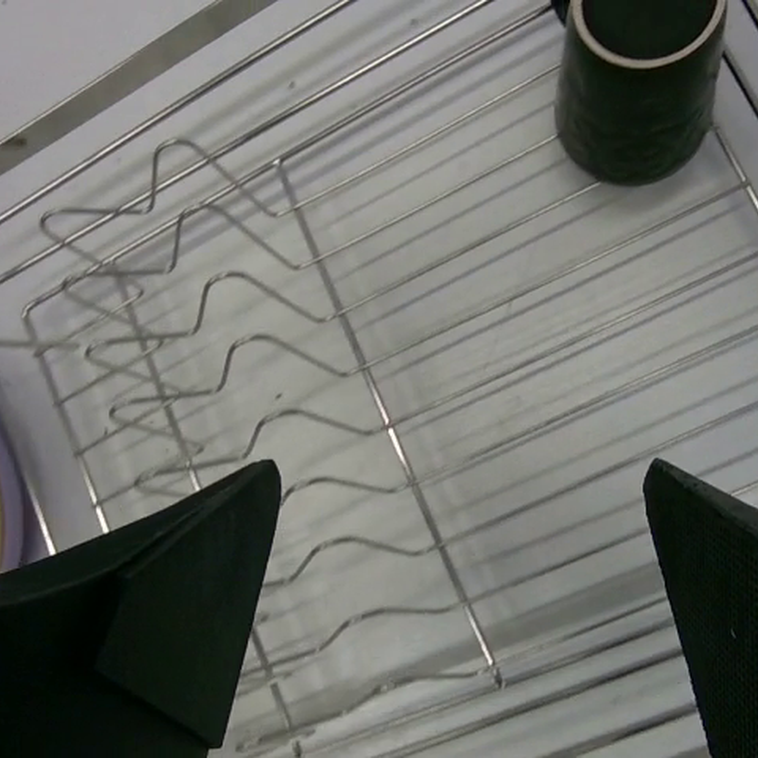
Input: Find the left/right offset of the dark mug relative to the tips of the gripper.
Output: Right: 2.4 in.
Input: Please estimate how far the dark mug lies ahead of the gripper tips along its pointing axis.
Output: 5.1 in.
